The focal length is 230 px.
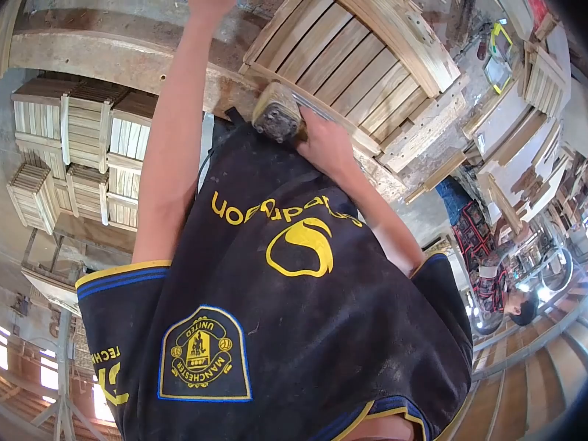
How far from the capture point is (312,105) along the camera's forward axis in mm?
418

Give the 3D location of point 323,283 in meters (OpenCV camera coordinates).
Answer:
(0.024, 0.050, 0.176)

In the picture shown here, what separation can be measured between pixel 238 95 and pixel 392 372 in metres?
0.48

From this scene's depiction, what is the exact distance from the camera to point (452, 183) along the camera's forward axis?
3.752 ft

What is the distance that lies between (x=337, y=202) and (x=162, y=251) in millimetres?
274

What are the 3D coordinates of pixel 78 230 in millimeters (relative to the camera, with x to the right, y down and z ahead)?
(-2147, 97, 1487)

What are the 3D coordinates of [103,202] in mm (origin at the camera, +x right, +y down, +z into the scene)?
(-1143, -109, 999)

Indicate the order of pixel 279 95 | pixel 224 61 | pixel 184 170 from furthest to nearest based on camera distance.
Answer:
pixel 224 61 → pixel 279 95 → pixel 184 170

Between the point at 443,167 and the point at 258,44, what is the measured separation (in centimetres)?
75.9

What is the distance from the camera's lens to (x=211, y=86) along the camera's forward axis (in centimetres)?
36.4

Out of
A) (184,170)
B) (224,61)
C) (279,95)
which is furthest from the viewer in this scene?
(224,61)

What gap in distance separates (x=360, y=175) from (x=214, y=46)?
1.258 feet

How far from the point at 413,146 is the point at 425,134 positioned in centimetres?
5.6

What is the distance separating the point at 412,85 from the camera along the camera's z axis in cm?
43.5

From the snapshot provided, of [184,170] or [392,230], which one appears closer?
[184,170]

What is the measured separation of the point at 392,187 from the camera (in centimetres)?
72.1

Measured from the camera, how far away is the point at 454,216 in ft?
3.70

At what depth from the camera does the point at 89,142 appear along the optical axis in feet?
2.23

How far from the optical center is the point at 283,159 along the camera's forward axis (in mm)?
360

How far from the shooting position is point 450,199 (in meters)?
1.15

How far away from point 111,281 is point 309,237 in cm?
18.5
